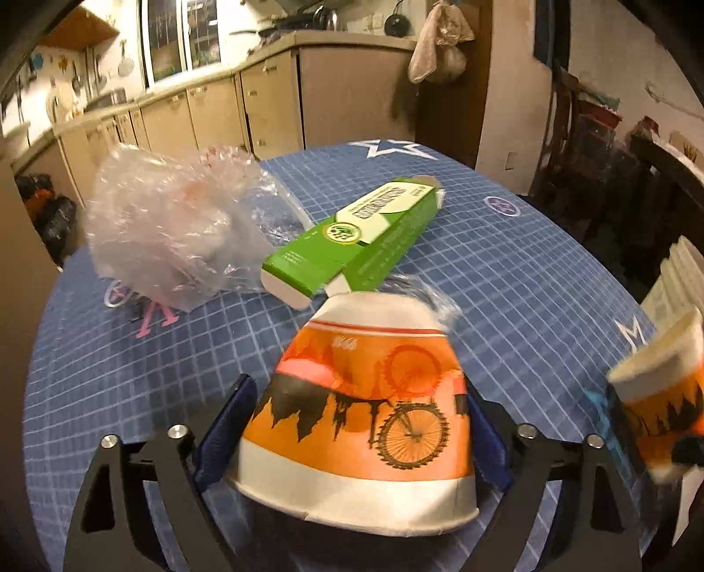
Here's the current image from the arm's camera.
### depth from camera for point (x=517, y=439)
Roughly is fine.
6 centimeters.

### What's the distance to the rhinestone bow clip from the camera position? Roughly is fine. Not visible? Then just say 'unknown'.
unknown

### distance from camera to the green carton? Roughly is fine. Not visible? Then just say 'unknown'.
15 centimeters.

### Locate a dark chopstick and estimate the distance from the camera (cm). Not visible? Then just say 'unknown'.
unknown

